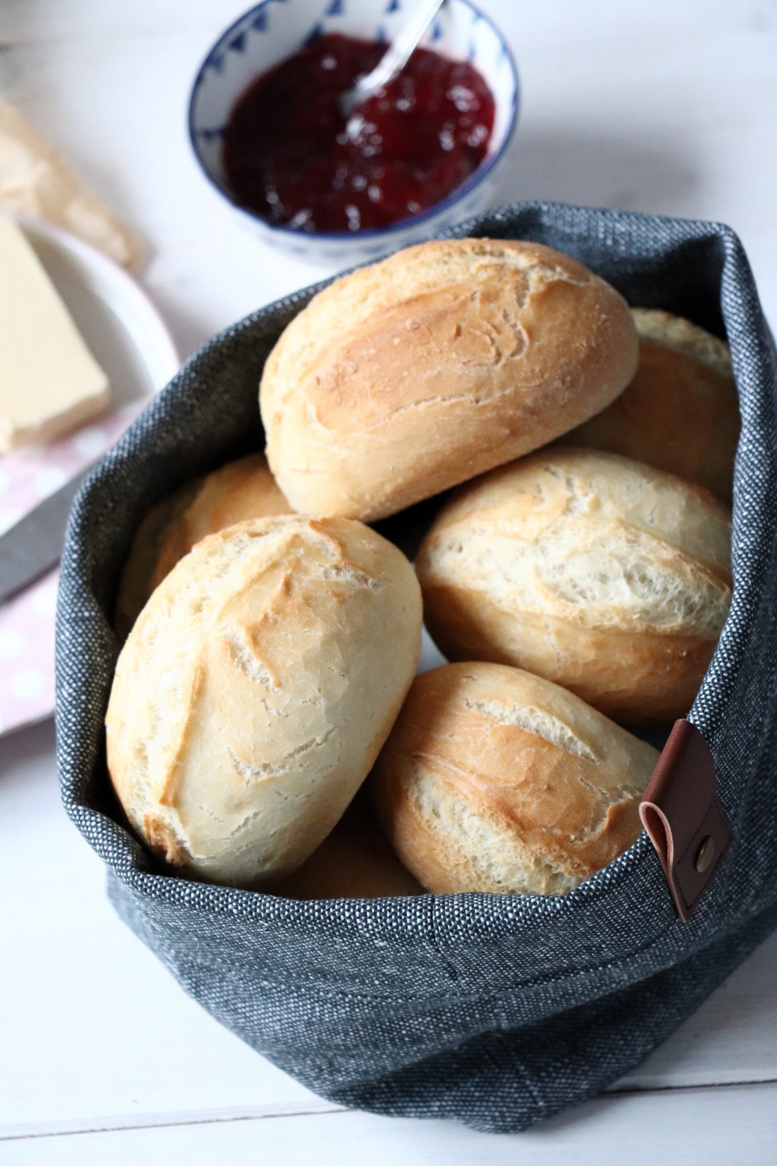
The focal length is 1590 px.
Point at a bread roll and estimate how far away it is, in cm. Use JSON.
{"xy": [438, 372], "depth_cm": 44.0}
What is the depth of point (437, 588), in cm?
46.2
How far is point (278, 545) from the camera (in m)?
0.432
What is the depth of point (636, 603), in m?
0.435
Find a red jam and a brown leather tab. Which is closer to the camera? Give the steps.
Red jam: pixel (361, 153), depth ≈ 61.1 cm
Brown leather tab: pixel (686, 816), depth ≈ 39.9 cm
Comparison: 39.9 < 61.1
Closer: brown leather tab
